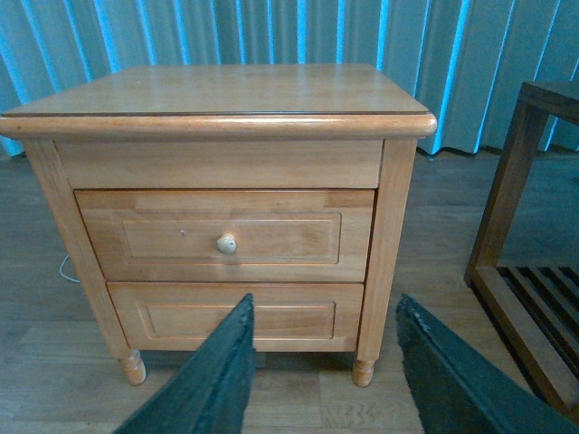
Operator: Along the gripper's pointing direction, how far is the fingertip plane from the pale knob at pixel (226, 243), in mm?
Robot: Along where the gripper points, the separation between its tips and the pale knob at pixel (226, 243) is 300mm.
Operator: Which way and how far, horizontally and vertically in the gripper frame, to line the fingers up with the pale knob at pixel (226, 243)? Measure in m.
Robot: The alignment correction needed for the pale knob at pixel (226, 243) in the gripper's own frame is 0.089m left and 0.180m down.
